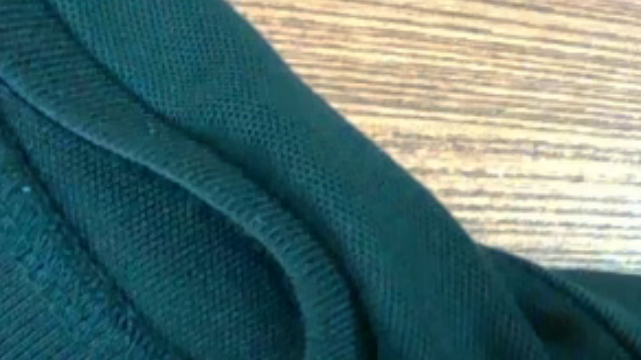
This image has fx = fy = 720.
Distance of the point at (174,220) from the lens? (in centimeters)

10.7

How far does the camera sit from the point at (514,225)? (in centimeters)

12.7

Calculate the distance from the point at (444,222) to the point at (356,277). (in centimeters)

1.8

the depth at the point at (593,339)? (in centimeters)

11.5

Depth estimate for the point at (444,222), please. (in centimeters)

11.1

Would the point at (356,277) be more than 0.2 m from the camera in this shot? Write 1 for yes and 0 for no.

0

